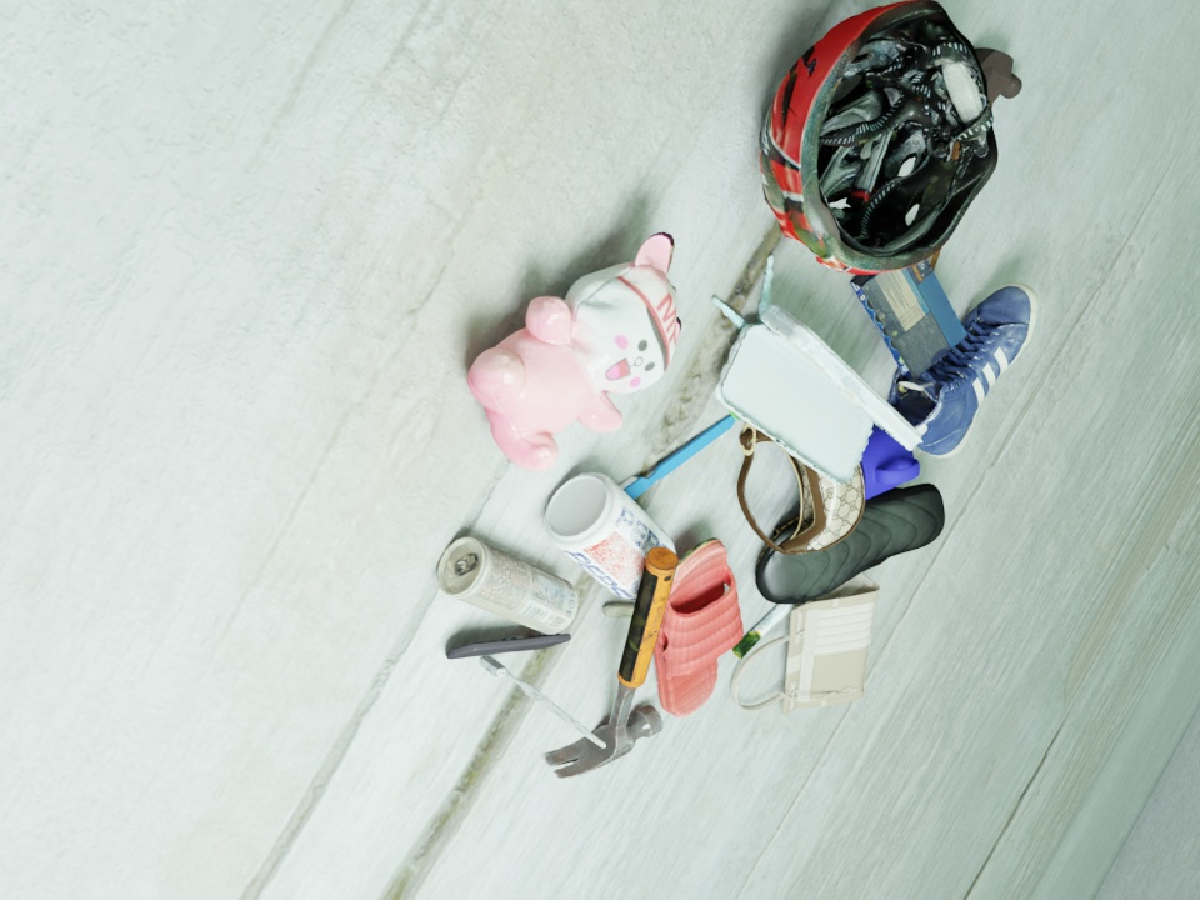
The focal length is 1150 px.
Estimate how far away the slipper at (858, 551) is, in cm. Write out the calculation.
Edge pixels: (758, 590), (943, 504)
Actual size parallel to the image plane ≈ 24.1 cm
Apparent size = sqrt((943 - 758)^2 + (590 - 504)^2) = 204 px
Depth = focal length * actual size / apparent size = 1150 * 24.1 / 204 = 135.9 cm
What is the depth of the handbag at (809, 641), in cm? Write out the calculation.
Edge pixels: (730, 687), (874, 616)
Actual size parallel to the image plane ≈ 19.5 cm
Apparent size = sqrt((874 - 730)^2 + (687 - 616)^2) = 161 px
Depth = focal length * actual size / apparent size = 1150 * 19.5 / 161 = 139.3 cm
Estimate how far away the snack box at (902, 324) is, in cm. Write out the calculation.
Edge pixels: (877, 273), (918, 378)
Actual size parallel to the image plane ≈ 12.4 cm
Apparent size = sqrt((918 - 877)^2 + (378 - 273)^2) = 113 px
Depth = focal length * actual size / apparent size = 1150 * 12.4 / 113 = 126.2 cm
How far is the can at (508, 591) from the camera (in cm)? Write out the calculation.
Edge pixels: (440, 557), (573, 620)
Actual size parallel to the image plane ≈ 13.1 cm
Apparent size = sqrt((573 - 440)^2 + (620 - 557)^2) = 147 px
Depth = focal length * actual size / apparent size = 1150 * 13.1 / 147 = 102.5 cm
